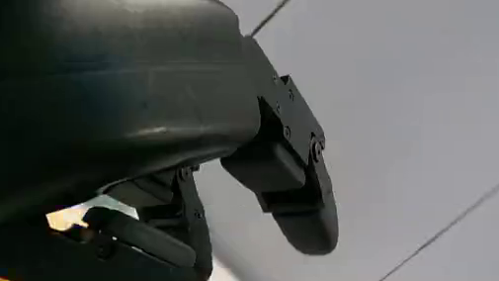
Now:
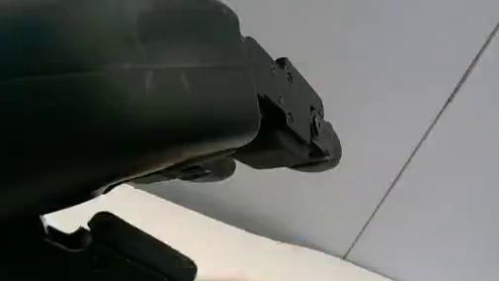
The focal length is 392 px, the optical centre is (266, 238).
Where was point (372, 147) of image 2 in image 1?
[360, 266]
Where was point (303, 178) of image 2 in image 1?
[305, 269]
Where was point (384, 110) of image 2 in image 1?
[377, 244]
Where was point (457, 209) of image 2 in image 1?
out of view
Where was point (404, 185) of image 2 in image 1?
out of view
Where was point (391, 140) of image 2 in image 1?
[375, 265]
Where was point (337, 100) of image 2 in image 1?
[349, 225]
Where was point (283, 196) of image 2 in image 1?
[284, 276]
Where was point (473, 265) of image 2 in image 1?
out of view
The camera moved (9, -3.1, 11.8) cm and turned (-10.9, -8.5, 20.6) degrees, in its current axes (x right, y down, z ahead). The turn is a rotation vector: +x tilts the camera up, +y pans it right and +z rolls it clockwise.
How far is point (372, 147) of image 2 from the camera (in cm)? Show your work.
Same point in image 1: (360, 266)
Lens distortion: small
With the camera's turn undone = (360, 266) rotated by (10.9, 8.5, -20.6) degrees = (415, 144)
Shift in x = 415 − 372 = 43 px
Pixels from centre = 415 − 266 = 149 px
Depth = (focal length × move right − pixels from centre × move ahead) ÷ shift = (392 × 9 − 149 × 11.8) ÷ 43 = (3528 − 1758.2) ÷ 43 = 1769.8 ÷ 43 = 41.2 cm
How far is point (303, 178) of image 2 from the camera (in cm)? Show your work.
Same point in image 1: (305, 269)
Lens distortion: small
With the camera's turn undone = (305, 269) rotated by (10.9, 8.5, -20.6) degrees = (360, 169)
Shift in x = 360 − 303 = 57 px
Pixels from centre = 360 − 266 = 94 px
Depth = (focal length × move right − pixels from centre × move ahead) ÷ shift = (392 × 9 − 94 × 11.8) ÷ 57 = (3528 − 1109.2) ÷ 57 = 2418.8 ÷ 57 = 42.4 cm
